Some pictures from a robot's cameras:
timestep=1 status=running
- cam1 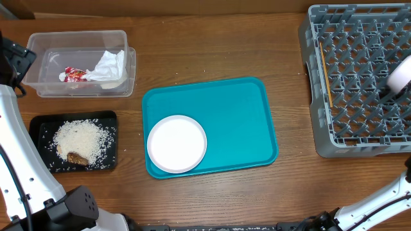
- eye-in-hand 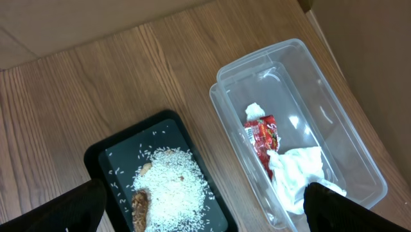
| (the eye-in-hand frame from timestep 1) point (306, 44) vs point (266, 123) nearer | Point (266, 123) |
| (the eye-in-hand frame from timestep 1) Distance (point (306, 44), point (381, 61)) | 160 millimeters |
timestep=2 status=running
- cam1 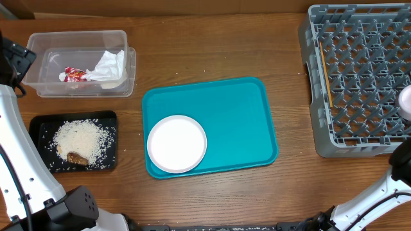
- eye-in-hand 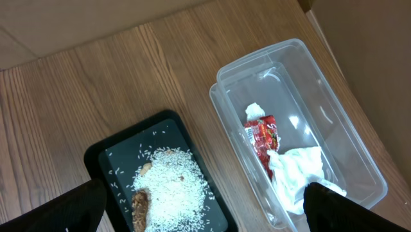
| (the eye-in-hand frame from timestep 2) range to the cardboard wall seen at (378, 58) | 429 millimeters |
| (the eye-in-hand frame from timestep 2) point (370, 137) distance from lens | 488 millimeters |
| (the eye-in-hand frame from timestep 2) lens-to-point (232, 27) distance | 503 millimeters |
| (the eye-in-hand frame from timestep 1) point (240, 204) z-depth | 417 millimeters |
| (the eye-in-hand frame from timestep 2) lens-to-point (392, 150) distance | 478 millimeters |
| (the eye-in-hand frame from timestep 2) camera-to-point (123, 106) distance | 427 millimeters |
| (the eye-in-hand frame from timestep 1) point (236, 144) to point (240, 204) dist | 118 millimeters |
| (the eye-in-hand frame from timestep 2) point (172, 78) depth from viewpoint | 454 millimeters |
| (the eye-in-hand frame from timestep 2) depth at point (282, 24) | 524 millimeters |
